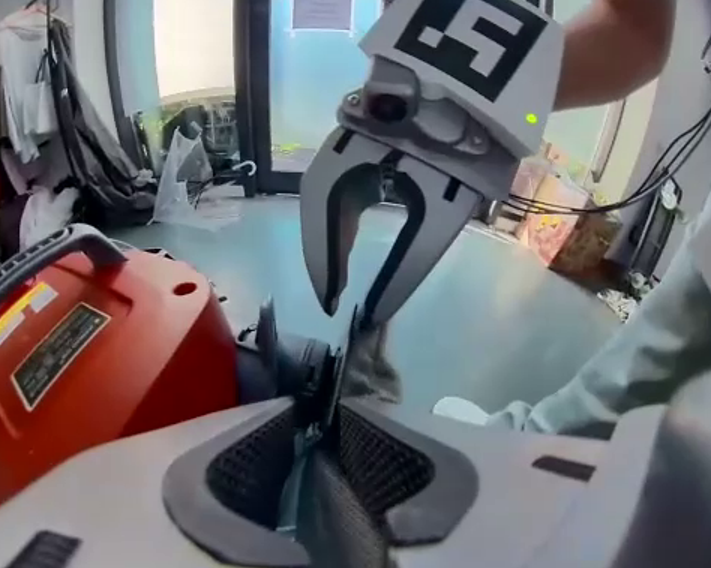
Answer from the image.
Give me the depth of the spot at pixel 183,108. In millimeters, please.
It's about 1061 mm away.
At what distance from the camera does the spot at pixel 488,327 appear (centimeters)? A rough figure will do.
That's 81 cm.
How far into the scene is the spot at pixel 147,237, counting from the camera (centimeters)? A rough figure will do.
Depth: 86 cm.
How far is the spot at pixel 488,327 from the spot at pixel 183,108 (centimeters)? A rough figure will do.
Roughly 218 cm.
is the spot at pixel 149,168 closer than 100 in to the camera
Yes
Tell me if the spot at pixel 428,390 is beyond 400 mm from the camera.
Yes
